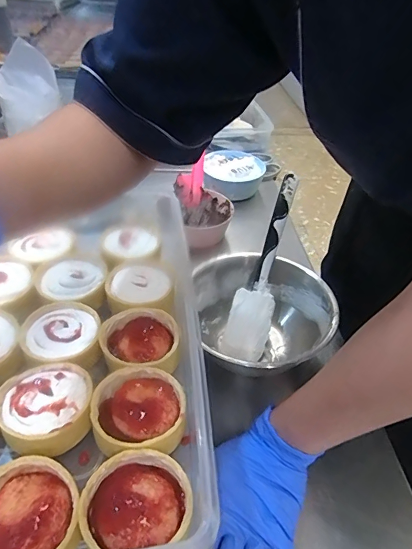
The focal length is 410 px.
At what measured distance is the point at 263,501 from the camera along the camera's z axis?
0.326 meters

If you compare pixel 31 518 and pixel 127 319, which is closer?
pixel 31 518

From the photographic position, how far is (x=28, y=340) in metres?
0.348

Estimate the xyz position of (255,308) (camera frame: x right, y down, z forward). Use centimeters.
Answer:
(5.7, 3.9, 47.6)

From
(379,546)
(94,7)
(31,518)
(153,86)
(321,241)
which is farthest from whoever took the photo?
(94,7)

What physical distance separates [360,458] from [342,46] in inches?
13.20

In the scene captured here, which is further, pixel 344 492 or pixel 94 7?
pixel 94 7

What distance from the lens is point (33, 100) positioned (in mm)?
594

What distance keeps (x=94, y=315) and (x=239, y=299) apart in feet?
0.574

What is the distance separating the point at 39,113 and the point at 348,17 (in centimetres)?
50.9

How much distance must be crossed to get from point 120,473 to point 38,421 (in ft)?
0.227

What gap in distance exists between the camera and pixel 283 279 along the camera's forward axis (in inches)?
19.74

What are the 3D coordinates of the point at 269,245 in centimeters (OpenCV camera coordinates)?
(7.7, -3.5, 49.8)

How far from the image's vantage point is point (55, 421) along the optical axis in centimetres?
29.0

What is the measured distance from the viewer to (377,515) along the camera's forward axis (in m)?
0.348

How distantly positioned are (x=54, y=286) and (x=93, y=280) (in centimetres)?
3.8

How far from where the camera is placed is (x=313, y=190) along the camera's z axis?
2262 millimetres

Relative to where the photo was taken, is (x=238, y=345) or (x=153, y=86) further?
(x=238, y=345)

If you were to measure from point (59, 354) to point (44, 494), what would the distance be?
4.29 inches

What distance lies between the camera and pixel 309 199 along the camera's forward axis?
223.2 centimetres

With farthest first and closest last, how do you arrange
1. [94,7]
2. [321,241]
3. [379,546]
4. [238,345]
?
[94,7], [321,241], [238,345], [379,546]

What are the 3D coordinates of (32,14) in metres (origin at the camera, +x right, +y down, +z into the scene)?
(-0.772, -1.154, 1.827)

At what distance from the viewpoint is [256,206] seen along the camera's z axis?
745 mm
